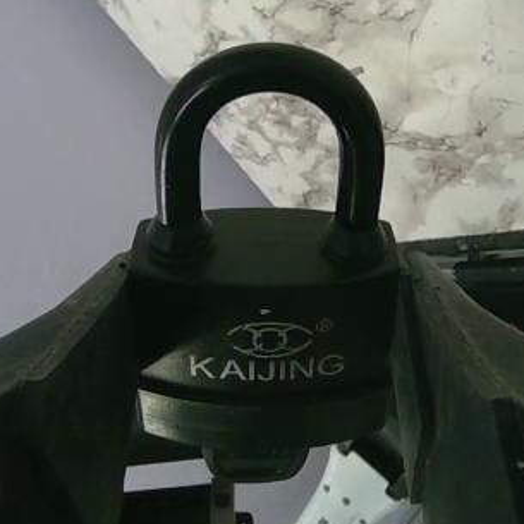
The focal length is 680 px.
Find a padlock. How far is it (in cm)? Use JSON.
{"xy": [265, 306], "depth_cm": 12.5}
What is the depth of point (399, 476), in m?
0.46
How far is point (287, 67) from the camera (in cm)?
11.1
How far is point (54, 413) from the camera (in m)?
0.08
